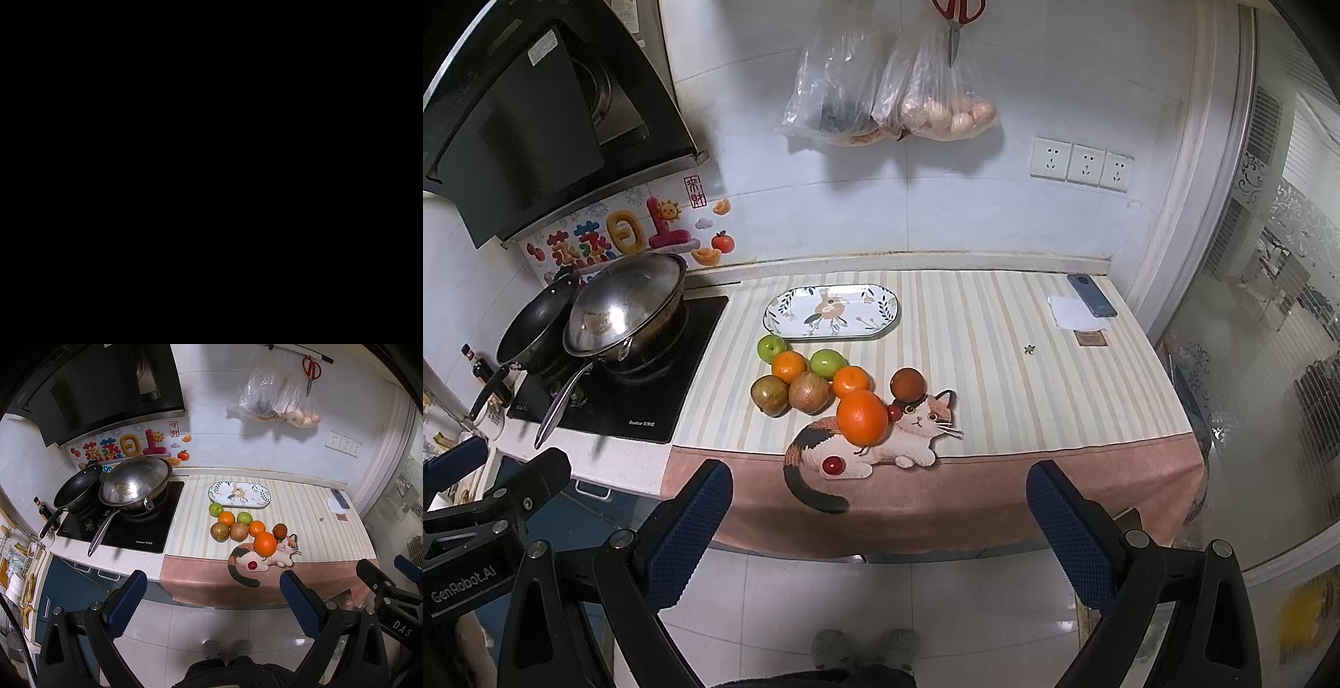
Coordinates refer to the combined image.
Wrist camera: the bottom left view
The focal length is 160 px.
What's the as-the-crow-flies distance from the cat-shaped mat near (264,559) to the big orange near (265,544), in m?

0.064 m.

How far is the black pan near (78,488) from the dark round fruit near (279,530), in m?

1.065 m.

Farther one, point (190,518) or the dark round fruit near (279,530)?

Point (190,518).

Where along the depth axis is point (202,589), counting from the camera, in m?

0.501 m.

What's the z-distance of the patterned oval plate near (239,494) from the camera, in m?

0.719 m.

